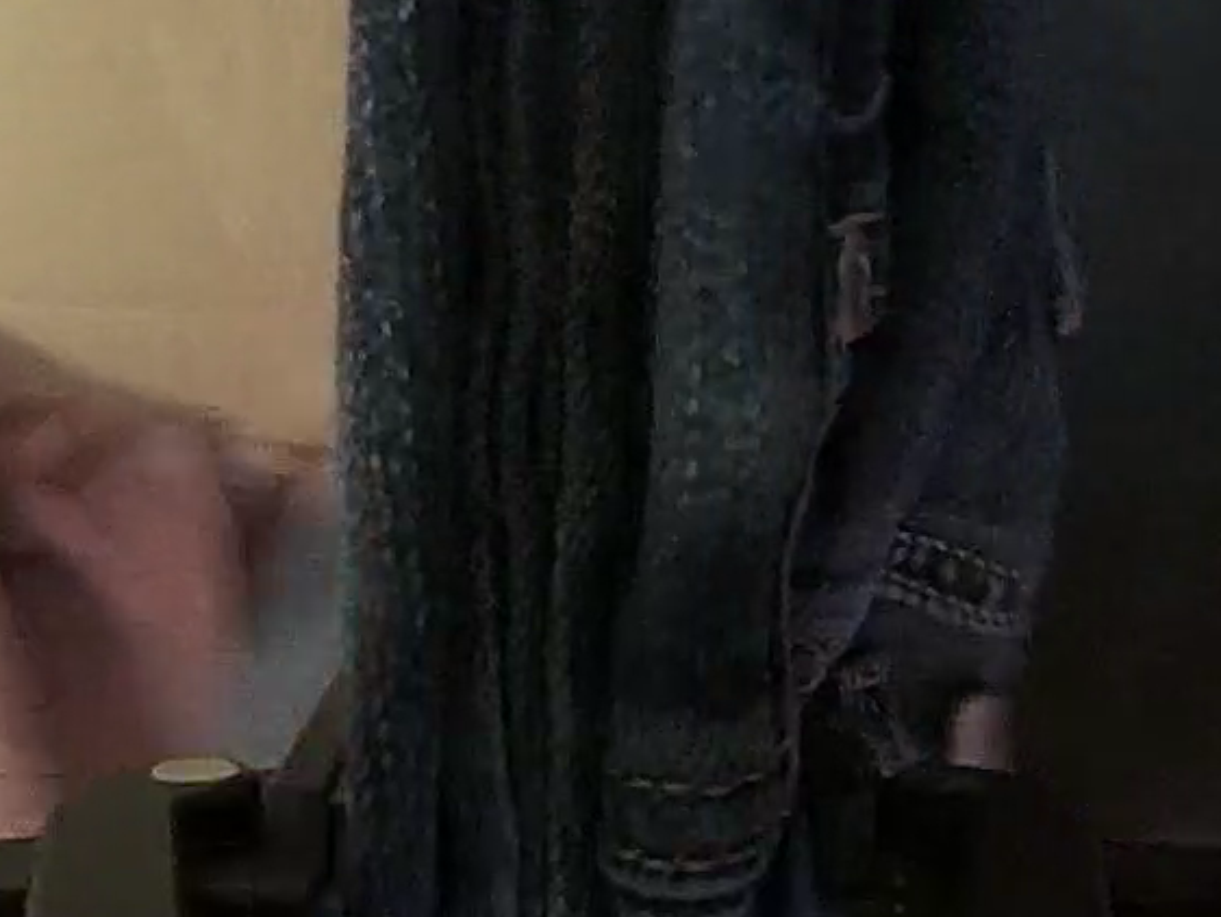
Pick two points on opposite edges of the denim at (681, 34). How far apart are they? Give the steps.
Physical size ≈ 4.1 cm
Opposite edges: (353, 20), (1025, 49)
Size in pixels = √((1025 - 353)² + (49 - 20)²) = 673 px
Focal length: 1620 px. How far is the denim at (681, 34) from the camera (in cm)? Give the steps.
Distance from the camera = focal length × physical size / size in pixels = 1620 × 4.1 / 673 = 9.9 cm
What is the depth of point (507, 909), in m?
0.10
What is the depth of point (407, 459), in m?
0.09
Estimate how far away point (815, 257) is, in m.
0.09
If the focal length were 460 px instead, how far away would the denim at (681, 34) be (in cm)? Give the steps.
Distance from the camera = focal length × physical size / size in pixels = 460 × 4.1 / 673 = 2.8 cm
